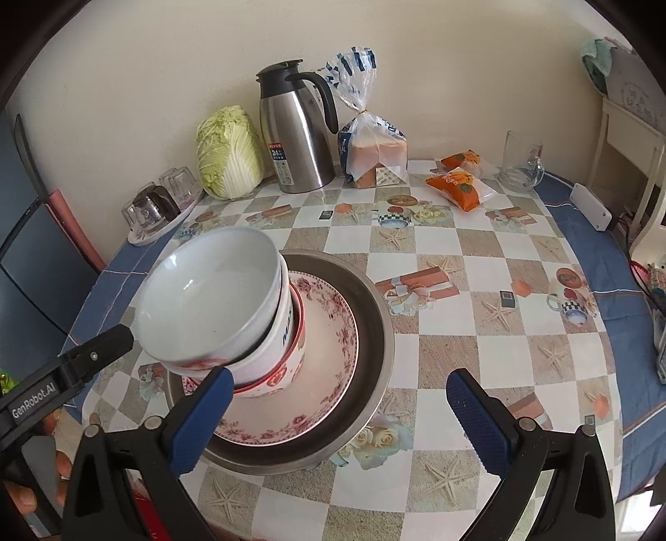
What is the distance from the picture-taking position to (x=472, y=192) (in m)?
0.351

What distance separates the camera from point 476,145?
0.451 metres

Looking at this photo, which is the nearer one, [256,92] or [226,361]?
[226,361]

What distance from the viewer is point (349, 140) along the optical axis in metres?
0.384

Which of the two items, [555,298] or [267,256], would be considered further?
[555,298]

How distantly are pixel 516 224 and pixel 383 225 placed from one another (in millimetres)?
229

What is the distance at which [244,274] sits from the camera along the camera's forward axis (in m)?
0.178

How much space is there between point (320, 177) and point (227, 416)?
0.446 m

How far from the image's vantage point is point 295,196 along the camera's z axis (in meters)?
0.479

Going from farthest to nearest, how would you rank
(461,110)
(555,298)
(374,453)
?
(461,110) → (555,298) → (374,453)

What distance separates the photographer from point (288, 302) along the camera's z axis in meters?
0.156

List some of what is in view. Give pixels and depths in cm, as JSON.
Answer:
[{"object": "desk", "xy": [479, 333], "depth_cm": 24.6}, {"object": "floral plate", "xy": [316, 375], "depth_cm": 22.3}, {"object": "bowls", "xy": [217, 304], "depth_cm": 16.6}, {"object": "steel basin", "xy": [375, 333], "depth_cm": 20.9}]

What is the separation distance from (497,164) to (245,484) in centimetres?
74.2

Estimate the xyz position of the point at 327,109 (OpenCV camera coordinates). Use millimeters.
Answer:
(-17, -307, 347)

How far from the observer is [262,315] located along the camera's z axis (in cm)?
13.0

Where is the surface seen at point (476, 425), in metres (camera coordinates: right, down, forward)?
(0.051, 0.048, 0.074)

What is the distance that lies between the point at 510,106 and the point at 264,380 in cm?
66.1

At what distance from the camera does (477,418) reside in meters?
0.074
